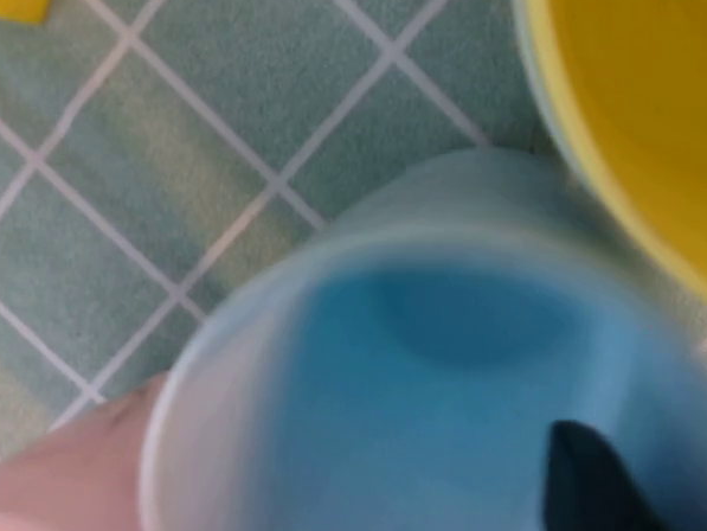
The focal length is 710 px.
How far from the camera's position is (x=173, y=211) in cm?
18.8

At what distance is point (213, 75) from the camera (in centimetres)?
17.7

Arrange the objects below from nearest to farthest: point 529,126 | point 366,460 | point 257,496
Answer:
point 257,496 < point 366,460 < point 529,126

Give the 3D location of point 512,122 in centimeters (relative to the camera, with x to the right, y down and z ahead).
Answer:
(3.7, -3.4, 17.0)

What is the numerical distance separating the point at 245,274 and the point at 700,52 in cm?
11.8

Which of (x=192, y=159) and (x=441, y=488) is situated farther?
(x=192, y=159)

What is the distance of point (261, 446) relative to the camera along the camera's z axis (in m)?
0.117

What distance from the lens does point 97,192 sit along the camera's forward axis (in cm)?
19.0

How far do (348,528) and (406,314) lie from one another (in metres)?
0.060

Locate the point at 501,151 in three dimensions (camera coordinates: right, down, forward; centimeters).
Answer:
(3.5, -2.7, 17.0)

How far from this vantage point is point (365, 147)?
0.580ft

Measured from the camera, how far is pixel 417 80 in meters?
0.171

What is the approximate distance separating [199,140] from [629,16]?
0.340 feet

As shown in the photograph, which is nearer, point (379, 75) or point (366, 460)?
point (366, 460)

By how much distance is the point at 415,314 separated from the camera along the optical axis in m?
0.173

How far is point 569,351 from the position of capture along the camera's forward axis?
0.161 m

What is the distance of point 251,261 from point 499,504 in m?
0.089

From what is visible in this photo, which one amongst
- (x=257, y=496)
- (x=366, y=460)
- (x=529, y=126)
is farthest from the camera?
(x=529, y=126)

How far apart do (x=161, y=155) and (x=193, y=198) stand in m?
0.013

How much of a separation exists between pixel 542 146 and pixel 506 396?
0.195 ft

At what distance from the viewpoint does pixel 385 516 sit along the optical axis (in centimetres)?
12.9

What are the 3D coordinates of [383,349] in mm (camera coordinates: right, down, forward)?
(7, 19, 165)

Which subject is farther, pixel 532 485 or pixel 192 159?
pixel 192 159
